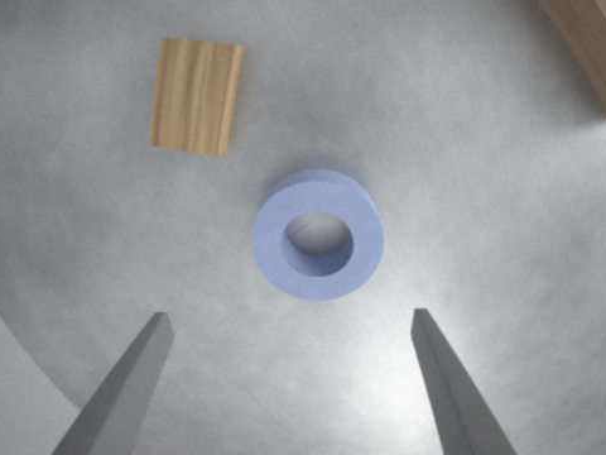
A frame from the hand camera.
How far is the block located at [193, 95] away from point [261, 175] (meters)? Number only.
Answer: 0.049
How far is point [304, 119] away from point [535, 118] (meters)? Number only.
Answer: 0.112
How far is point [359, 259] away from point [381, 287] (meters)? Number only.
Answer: 0.037
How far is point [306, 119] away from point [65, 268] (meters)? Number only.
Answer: 0.175
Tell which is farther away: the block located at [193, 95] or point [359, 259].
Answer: point [359, 259]
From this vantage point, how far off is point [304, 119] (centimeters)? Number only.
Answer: 15.4
